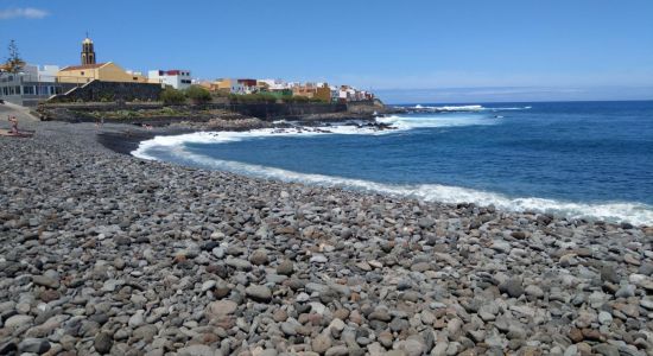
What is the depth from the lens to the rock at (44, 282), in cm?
530.1
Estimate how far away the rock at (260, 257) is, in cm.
631.2
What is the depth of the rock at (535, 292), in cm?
580.7
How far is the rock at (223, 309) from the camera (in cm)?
503.1
